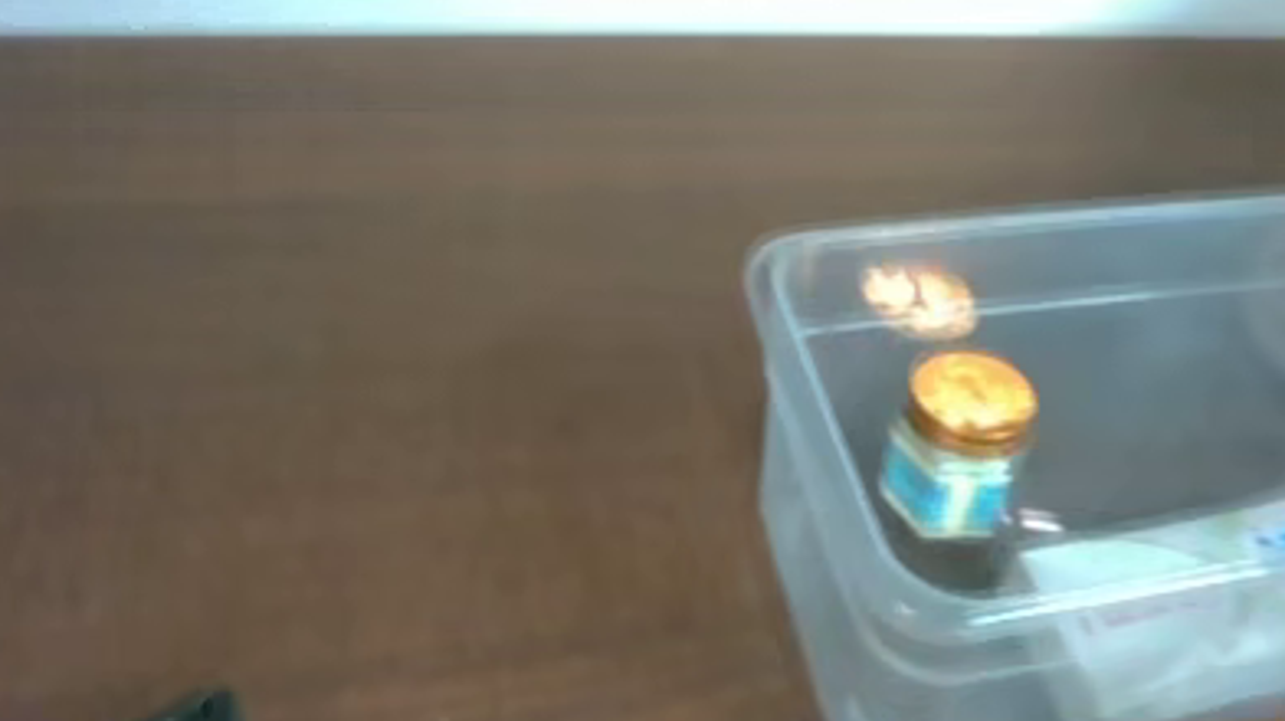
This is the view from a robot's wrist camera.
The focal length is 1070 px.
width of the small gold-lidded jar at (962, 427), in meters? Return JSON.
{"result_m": 0.040}
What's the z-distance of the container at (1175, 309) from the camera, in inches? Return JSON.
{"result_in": 14.5}
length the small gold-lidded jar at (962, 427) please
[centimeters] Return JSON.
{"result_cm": 6.2}
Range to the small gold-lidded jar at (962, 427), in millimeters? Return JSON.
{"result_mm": 320}
